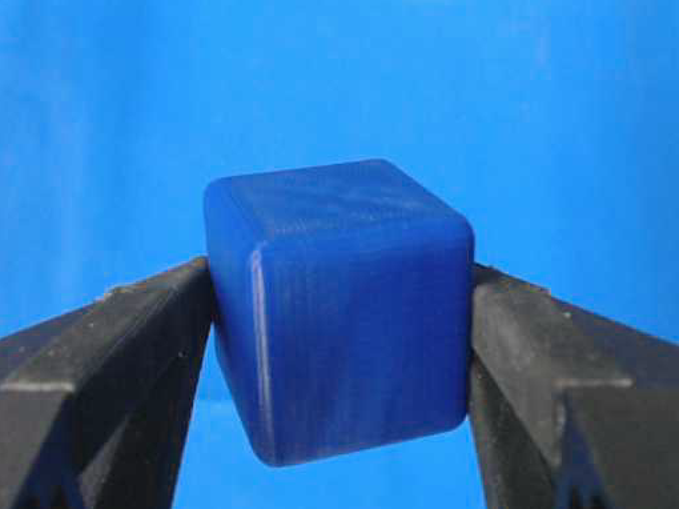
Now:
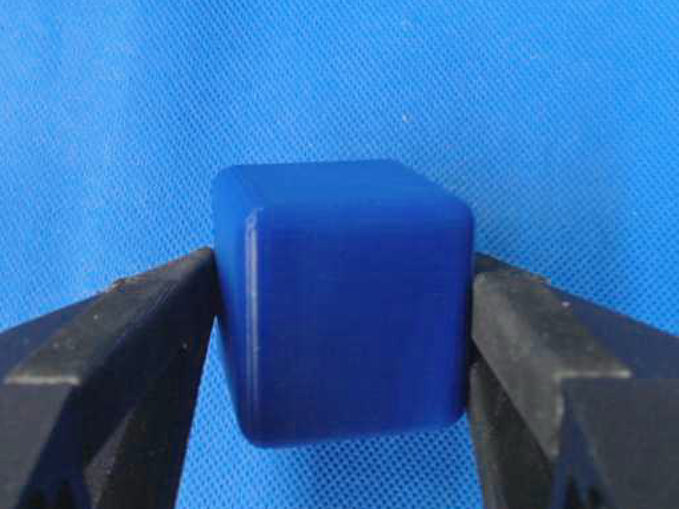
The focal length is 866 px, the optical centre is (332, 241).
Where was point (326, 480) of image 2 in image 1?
hidden
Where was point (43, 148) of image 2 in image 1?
[26, 173]
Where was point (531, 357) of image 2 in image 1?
on the gripper
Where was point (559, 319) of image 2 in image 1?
on the gripper
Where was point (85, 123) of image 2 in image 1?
[47, 160]
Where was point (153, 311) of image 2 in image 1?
on the gripper
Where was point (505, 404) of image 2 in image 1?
on the gripper
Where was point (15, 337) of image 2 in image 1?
on the gripper
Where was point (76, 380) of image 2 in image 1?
on the gripper
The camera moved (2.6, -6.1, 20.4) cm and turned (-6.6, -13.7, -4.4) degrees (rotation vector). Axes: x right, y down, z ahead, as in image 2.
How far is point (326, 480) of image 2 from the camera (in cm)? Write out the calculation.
Same point in image 1: hidden, so can't triangulate
Depth ≈ 17.4 cm
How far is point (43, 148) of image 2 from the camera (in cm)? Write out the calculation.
Same point in image 1: (26, 173)
Lens distortion: small
Without the rotation = (26, 173) rotated by (6.6, 13.7, 4.4) degrees = (251, 62)
Shift in x = 251 - 43 = 208 px
Pixels from centre = 251 - 332 = -81 px
Depth = (focal length * move right - pixels from centre * move ahead) / shift = (866 * 2.6 - (-81) * 20.4) / 208 = (2251.6 - (-1652.4)) / 208 = 3904 / 208 = 18.8 cm
